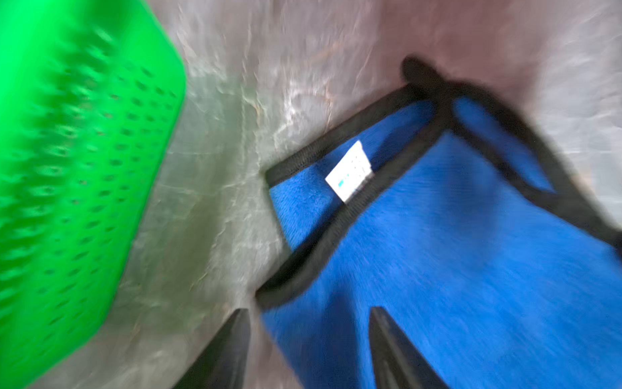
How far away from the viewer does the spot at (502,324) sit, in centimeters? 10.7 centimeters.
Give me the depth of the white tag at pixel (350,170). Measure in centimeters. 12.1 centimeters.
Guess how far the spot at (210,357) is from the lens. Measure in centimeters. 6.8 centimeters.
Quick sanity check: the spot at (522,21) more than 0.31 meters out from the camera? No.
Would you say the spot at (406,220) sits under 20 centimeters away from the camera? Yes.
